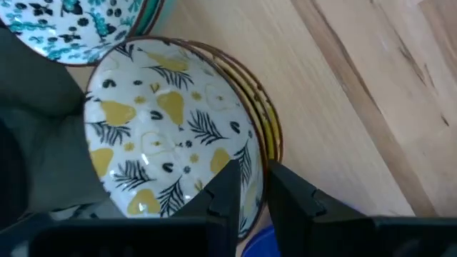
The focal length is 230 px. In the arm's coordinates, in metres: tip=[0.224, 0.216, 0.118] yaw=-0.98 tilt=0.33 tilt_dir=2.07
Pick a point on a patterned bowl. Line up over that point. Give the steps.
Patterned bowl: at (162, 81)
Where the gripper would land: (278, 123)
Error right in the picture ~ -0.056 m
Error up in the picture ~ 0.036 m
Picture right, in the arm's axes = (cos(yaw), sin(yaw)) = (cos(-0.98), sin(-0.98)) = (0.557, -0.830)
Picture up, in the arm's axes = (-sin(yaw), cos(yaw)) = (0.830, 0.557)
Move = error right * picture right + error up * picture up = -0.056 * (0.557, -0.830) + 0.036 * (0.830, 0.557) = (-0.001, 0.067) m
Goal = tip + move = (0.224, 0.216) + (-0.001, 0.067) = (0.223, 0.283) m
Length of the move = sqrt((-0.001)**2 + 0.067**2) = 0.067 m
Lined up already (within 0.02 m)? 0.067 >= 0.02, so no
